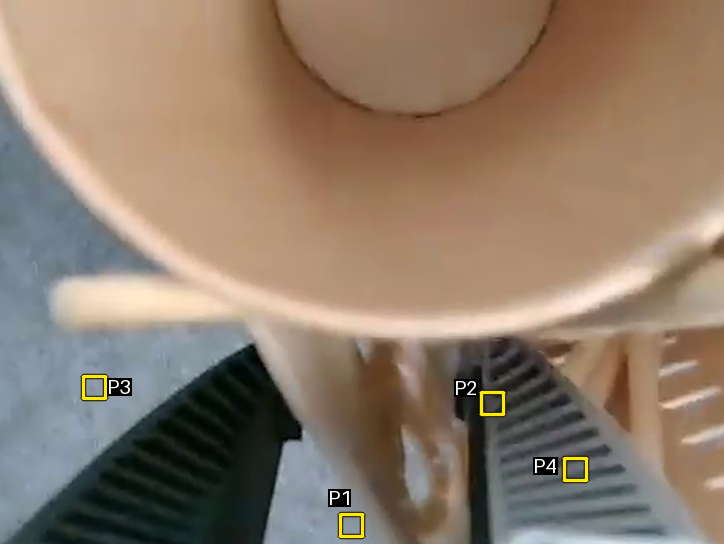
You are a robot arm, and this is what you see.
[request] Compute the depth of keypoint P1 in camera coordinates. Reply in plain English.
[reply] Maybe 25.0 cm.
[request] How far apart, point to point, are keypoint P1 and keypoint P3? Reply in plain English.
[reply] They're about 9.5 cm apart.
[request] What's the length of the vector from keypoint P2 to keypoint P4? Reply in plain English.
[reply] Around 1.7 cm.
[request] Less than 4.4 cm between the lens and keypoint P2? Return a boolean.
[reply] False
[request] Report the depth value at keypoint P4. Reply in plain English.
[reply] That's 9.2 cm.
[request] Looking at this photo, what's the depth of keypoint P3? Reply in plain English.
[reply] It's 23.8 cm away.
